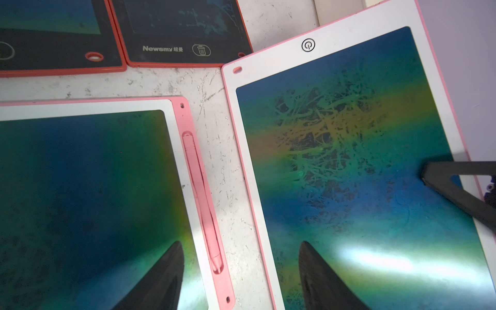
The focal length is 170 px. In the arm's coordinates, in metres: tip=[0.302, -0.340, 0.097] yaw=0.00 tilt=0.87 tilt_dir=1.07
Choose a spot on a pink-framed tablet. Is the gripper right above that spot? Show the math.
Pink-framed tablet: at (80, 200)
Spot straight below the gripper: (204, 232)
Offset right in the picture ~ -0.090 m
Offset up in the picture ~ 0.025 m
Picture right, in the arm's axes = (cos(yaw), sin(yaw)) = (cos(0.00), sin(0.00)) = (1.000, 0.000)
Picture up, in the arm's axes = (-sin(yaw), cos(yaw)) = (0.000, 1.000)
Move = offset right * picture right + offset up * picture up = -0.090 * (1.000, 0.000) + 0.025 * (0.000, 1.000) = (-0.090, 0.025) m
Goal = tip + move = (0.302, -0.340) + (-0.090, 0.025) = (0.212, -0.315) m
Distance to move = sqrt((-0.090)**2 + 0.025**2) = 0.093 m
Lined up (within 0.02 m)? 0.093 >= 0.02, so no
